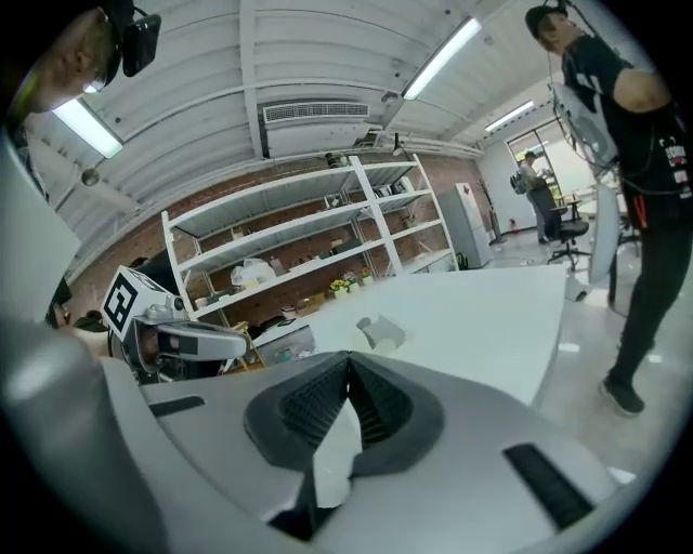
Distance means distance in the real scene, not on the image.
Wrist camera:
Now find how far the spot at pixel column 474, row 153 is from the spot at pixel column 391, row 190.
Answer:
3.78 m
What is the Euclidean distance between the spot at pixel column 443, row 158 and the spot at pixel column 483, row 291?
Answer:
4.39 m
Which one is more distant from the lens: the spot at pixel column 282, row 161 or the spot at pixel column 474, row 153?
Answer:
the spot at pixel column 474, row 153
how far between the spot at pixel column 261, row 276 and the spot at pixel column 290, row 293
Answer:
0.64 m
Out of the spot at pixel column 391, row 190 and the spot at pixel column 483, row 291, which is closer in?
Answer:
the spot at pixel column 483, row 291
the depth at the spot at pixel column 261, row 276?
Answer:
1.37 m
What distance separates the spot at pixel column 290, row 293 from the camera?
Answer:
1.96 m
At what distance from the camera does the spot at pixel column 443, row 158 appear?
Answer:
3.13 m
